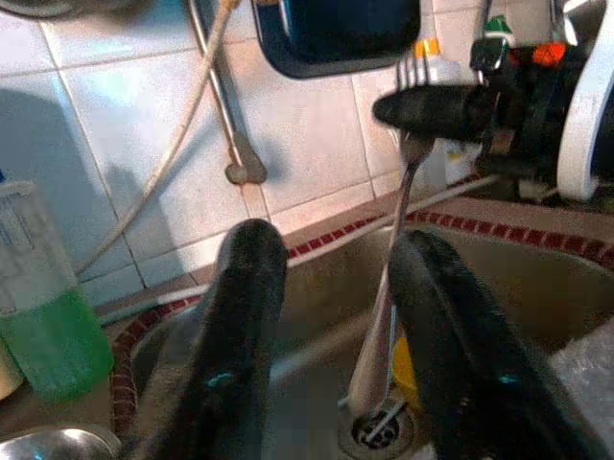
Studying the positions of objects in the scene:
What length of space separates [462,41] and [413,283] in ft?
2.423

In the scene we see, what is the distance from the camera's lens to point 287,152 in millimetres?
565

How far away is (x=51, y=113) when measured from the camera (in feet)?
1.385

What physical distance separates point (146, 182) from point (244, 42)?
0.224 metres

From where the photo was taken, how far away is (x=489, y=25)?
65.2 cm

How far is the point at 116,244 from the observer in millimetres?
472

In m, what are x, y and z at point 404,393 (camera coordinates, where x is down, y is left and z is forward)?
(0.170, -0.096, 0.400)

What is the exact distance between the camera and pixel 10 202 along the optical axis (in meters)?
0.276

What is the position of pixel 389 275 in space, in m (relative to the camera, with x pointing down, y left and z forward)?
(0.013, -0.021, 0.107)

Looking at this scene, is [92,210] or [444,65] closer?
[92,210]

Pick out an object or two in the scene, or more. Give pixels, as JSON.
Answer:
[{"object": "metal fork", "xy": [370, 367]}]

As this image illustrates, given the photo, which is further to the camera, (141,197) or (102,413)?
(141,197)

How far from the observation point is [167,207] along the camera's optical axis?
1.621 ft

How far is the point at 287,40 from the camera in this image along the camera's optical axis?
0.498 metres

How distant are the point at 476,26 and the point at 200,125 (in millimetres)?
529

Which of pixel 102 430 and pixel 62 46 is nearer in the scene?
pixel 102 430

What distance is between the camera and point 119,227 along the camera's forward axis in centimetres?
46.5

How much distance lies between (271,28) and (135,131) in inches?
8.54
